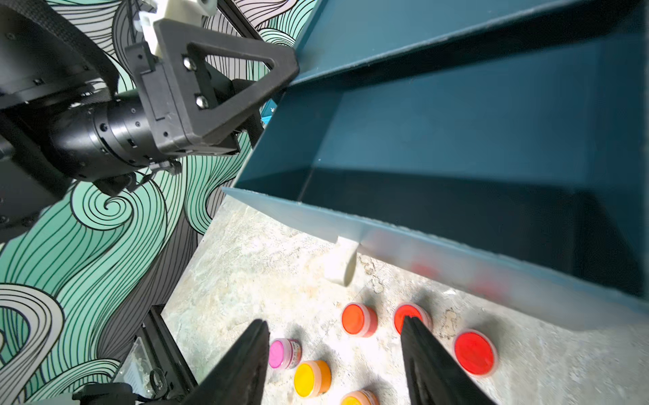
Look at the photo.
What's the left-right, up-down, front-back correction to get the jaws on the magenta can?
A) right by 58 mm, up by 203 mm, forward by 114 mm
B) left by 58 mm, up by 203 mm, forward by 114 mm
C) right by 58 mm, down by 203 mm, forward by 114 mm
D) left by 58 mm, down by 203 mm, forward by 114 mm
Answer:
D)
